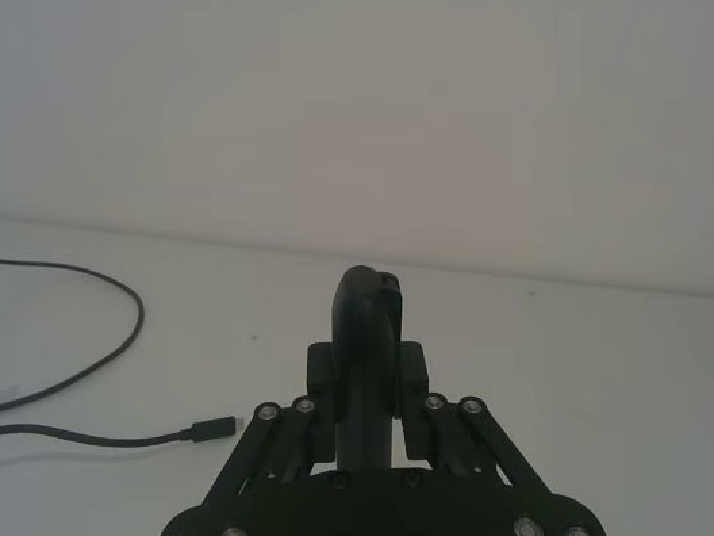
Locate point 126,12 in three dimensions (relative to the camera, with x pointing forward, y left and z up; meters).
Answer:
(0.480, 0.216, 0.239)

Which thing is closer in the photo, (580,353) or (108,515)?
(108,515)

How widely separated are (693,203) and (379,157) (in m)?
0.276

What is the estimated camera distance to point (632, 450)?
34.4 centimetres

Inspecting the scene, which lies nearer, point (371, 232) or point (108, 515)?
point (108, 515)

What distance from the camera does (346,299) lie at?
0.148 m

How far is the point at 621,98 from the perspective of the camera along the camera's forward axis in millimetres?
430

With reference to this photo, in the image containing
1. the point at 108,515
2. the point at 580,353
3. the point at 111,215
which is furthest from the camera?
the point at 111,215

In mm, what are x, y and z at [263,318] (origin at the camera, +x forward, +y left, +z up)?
(449, 80, -43)

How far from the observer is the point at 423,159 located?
1.629ft

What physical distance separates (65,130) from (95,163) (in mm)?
45

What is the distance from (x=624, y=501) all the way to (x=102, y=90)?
0.559m

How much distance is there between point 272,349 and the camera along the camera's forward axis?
415mm

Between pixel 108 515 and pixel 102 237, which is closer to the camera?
pixel 108 515

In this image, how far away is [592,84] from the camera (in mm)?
428

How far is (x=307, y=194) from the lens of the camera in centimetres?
54.0

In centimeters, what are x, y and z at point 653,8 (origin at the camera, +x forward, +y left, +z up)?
(39.2, -21.9, 19.1)

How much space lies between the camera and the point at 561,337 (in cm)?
43.8

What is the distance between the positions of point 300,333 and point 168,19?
0.313m

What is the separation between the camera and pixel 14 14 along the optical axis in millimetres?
499

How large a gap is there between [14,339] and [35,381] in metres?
0.067

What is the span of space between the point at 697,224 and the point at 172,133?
503 mm

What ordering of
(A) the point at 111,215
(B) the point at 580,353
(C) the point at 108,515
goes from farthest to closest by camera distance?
(A) the point at 111,215
(B) the point at 580,353
(C) the point at 108,515
